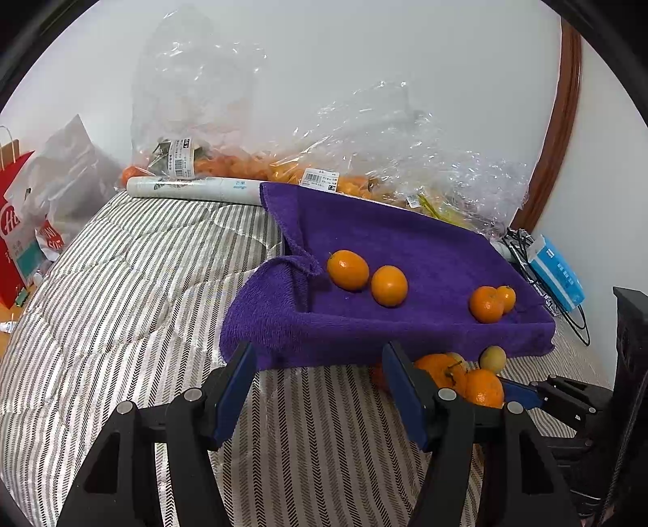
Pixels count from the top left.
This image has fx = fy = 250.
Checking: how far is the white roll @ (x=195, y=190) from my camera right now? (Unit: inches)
11.0in
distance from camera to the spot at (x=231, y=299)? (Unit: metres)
0.186m
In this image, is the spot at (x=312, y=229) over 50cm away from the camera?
no
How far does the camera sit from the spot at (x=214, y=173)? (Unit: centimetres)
30.1cm
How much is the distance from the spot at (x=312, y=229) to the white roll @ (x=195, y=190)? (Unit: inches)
6.5in
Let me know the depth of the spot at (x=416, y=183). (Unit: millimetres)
368mm
